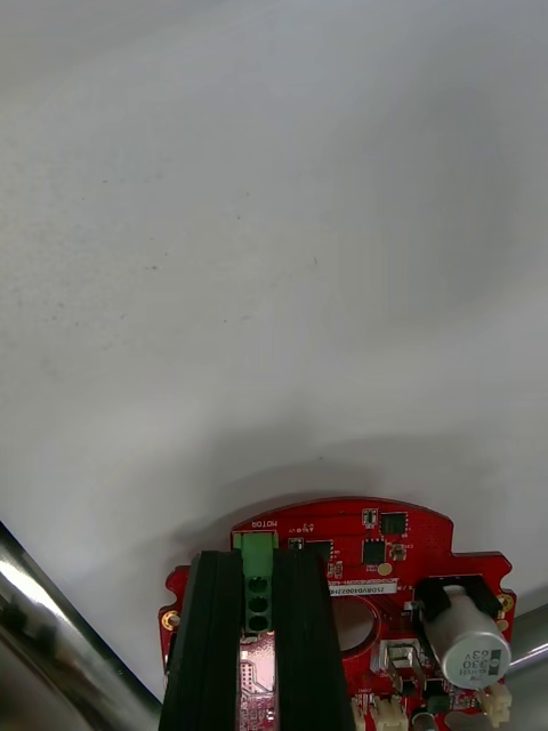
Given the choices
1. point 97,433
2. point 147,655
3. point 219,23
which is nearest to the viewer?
point 219,23

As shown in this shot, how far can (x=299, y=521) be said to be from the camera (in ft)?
0.362

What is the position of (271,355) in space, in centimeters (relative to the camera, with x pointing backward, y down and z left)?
(-10.0, 0.0, -0.2)

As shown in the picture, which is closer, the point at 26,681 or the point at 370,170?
the point at 370,170

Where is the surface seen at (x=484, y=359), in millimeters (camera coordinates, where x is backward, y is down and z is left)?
(-109, 1, -54)

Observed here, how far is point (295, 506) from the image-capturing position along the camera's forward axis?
11.1 centimetres

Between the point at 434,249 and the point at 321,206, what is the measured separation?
0.089 feet

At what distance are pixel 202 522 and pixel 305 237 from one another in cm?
7.4

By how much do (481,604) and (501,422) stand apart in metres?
0.046

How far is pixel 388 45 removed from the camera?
8.0 cm

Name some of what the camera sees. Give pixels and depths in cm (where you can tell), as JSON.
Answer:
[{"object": "silver capacitor", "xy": [477, 653], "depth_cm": 10.6}, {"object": "circuit board", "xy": [377, 548], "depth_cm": 11.3}, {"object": "green terminal block", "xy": [257, 571]}]

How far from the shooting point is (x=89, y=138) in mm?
79

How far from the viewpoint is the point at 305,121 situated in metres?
0.083

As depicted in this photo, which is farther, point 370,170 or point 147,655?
point 147,655

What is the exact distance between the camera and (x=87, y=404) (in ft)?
0.319

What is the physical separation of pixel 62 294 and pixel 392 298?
0.069 meters

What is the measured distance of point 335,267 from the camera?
0.310ft

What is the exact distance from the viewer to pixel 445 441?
0.116 m
